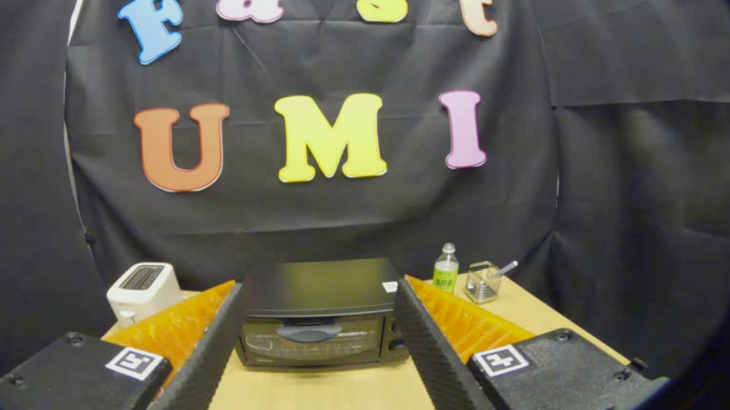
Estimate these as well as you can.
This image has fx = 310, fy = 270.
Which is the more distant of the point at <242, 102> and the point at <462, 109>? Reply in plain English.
That's the point at <462, 109>.

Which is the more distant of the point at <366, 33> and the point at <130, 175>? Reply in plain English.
That's the point at <366, 33>.

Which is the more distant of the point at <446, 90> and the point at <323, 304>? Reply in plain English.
That's the point at <446, 90>.

